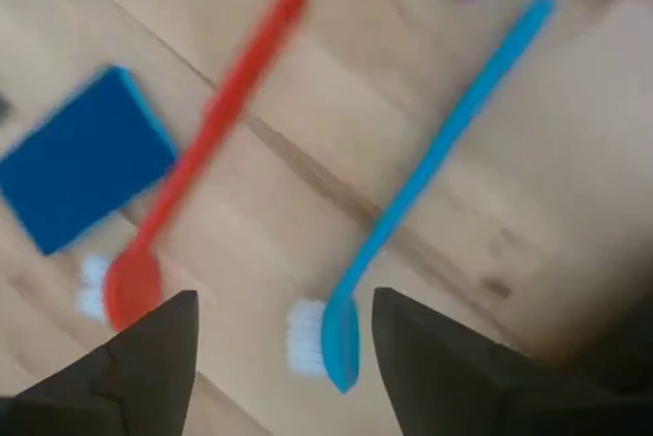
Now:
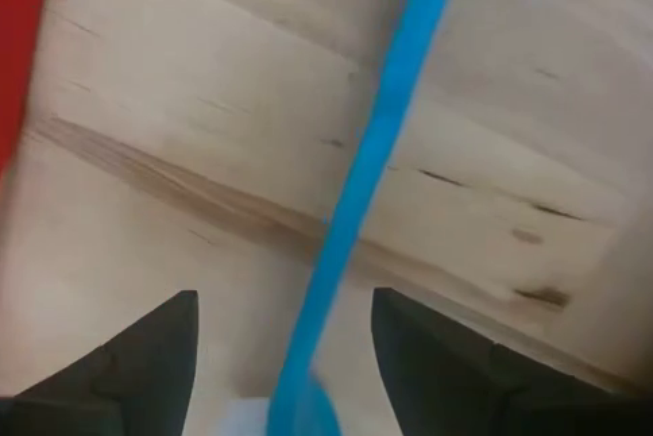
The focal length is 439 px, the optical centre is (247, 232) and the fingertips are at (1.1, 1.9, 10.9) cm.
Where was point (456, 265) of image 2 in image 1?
[451, 255]
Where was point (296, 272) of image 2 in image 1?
[359, 236]
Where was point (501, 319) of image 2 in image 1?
[470, 296]
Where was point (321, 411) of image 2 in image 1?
[352, 320]
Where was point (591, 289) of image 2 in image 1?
[525, 290]
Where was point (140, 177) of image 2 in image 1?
[296, 164]
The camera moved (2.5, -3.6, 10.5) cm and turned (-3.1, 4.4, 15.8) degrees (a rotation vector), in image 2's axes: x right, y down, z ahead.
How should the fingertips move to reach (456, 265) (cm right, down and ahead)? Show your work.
Same point in image 1: (451, 255)
Lens distortion: small
With the camera's turn undone = (451, 255) rotated by (3.1, -4.4, -15.8) degrees = (407, 181)
Shift in y = 181 - 265 = -84 px
Pixels from centre = 181 - 232 = -51 px
Depth = (focal length * move down - pixels from centre * move ahead) / shift = (439 * (-3.6) - (-51) * 10.5) / (-84) = (-1580.4 - (-535.5)) / (-84) = -1044.9 / (-84) = 12.4 cm
Right of the camera = (x - centre x) * depth / focal length = (456 - 247) * 12.4 / 439 = 5.9 cm
Down from the camera = (y - centre y) * depth / focal length = (265 - 232) * 12.4 / 439 = 0.9 cm
From the fingertips = (right, down, depth) - fingertips = (5.9, 0.9, 12.4) - (1.1, 1.9, 10.9) = (4.8, -1.0, 1.5) cm
Between the fingers? no
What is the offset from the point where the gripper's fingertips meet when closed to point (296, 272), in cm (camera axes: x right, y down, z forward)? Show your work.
Same point in image 1: (359, 236)
Lens distortion: small
With the camera's turn undone = (359, 236) rotated by (3.1, -4.4, -15.8) degrees = (318, 187)
Shift in y = 187 - 272 = -85 px
Pixels from centre = 187 - 232 = -45 px
Depth = (focal length * move down - pixels from centre * move ahead) / shift = (439 * (-3.6) - (-45) * 10.5) / (-85) = (-1580.4 - (-472.5)) / (-85) = -1107.9 / (-85) = 13.0 cm
Right of the camera = (x - centre x) * depth / focal length = (296 - 247) * 13.0 / 439 = 1.5 cm
Down from the camera = (y - centre y) * depth / focal length = (272 - 232) * 13.0 / 439 = 1.2 cm
From the fingertips = (right, down, depth) - fingertips = (1.5, 1.2, 13.0) - (1.1, 1.9, 10.9) = (0.4, -0.7, 2.1) cm
Between the fingers? no
